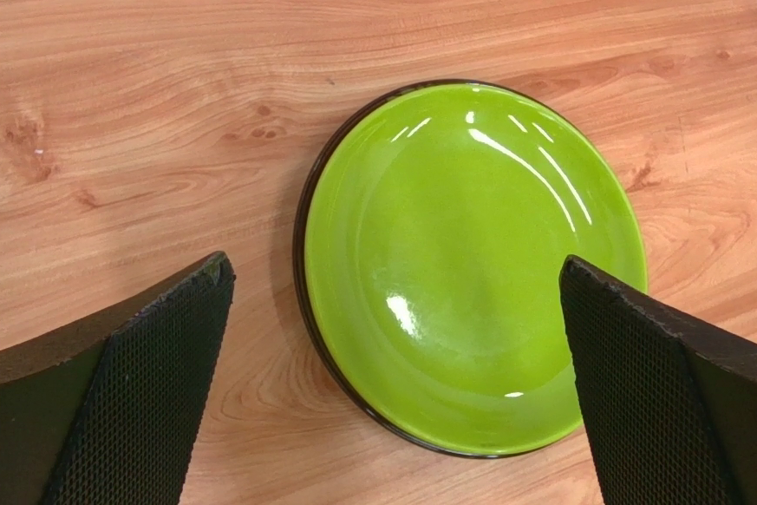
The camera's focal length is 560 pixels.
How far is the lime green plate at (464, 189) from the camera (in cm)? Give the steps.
True size ≈ 15.3 cm
Edges: (383, 424), (540, 104)
Size in the image = √((540 − 383)² + (424 − 104)²) = 356 px
Distance = focal length × true size / size in the image = 560 × 15.3 / 356 = 24.1 cm
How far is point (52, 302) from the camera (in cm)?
20.3
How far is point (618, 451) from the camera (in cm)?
10.8
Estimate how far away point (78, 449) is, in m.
0.078
